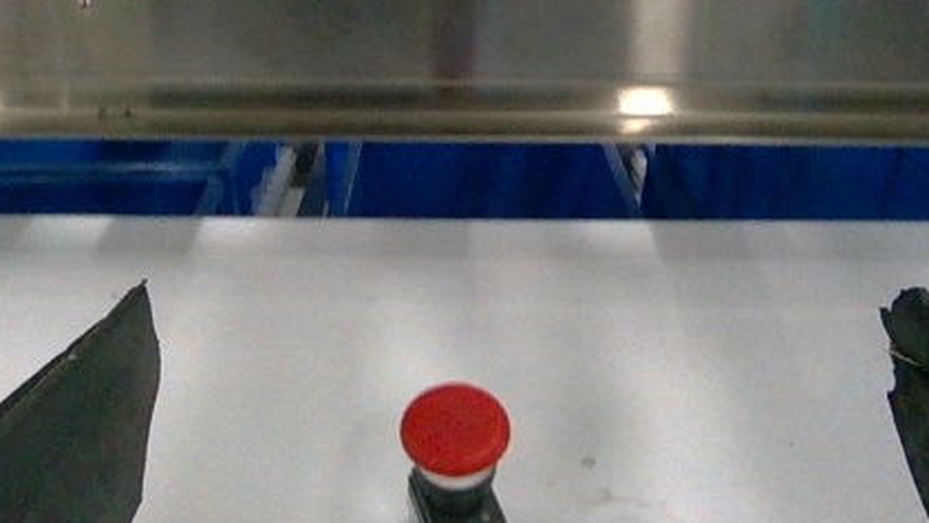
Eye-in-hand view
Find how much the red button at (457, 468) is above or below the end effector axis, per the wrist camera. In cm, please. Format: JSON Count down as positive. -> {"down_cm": 17}
